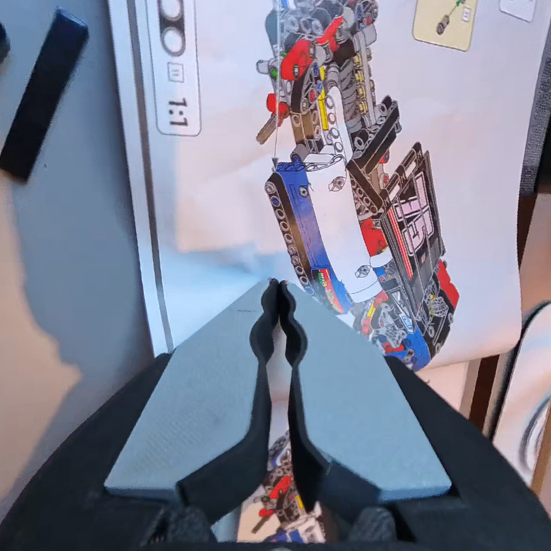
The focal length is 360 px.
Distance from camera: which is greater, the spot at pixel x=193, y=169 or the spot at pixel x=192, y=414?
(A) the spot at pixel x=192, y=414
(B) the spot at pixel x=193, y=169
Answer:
(B)
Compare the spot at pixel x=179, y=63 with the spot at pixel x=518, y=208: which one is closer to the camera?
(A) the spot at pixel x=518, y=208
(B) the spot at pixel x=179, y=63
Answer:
(B)
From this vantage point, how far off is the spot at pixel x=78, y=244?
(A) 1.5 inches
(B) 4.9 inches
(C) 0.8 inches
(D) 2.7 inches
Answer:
(B)
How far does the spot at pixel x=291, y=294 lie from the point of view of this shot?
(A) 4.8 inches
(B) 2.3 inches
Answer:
(A)
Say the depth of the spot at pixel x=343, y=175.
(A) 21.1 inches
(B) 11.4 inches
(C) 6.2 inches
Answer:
(C)
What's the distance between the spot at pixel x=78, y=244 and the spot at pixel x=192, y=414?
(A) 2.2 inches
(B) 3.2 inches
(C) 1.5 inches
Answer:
(B)
